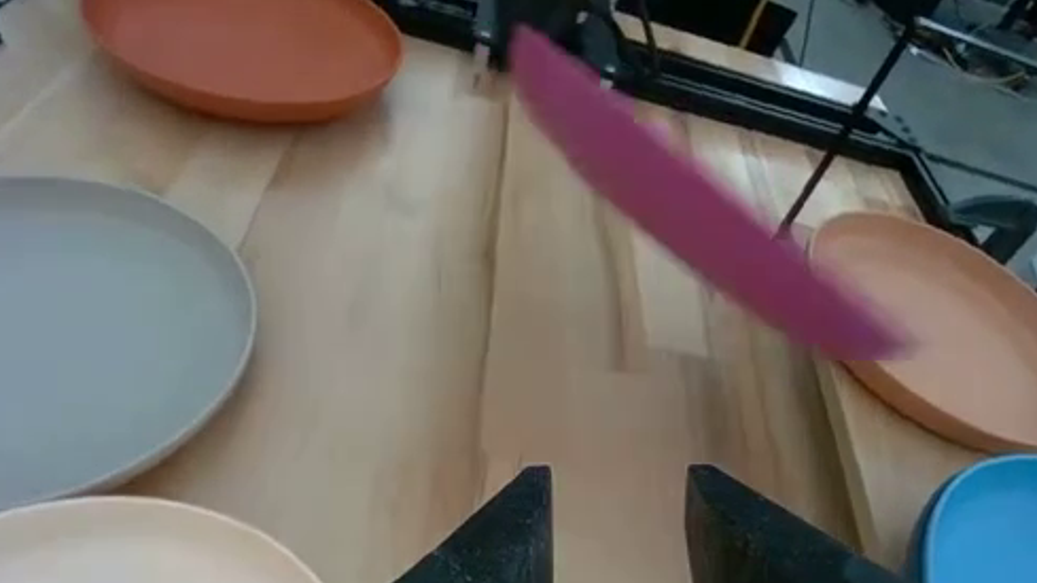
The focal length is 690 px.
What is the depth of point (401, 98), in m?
0.50
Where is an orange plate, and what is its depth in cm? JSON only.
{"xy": [261, 54], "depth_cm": 47.1}
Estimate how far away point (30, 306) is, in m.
0.30
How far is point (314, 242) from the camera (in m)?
0.38
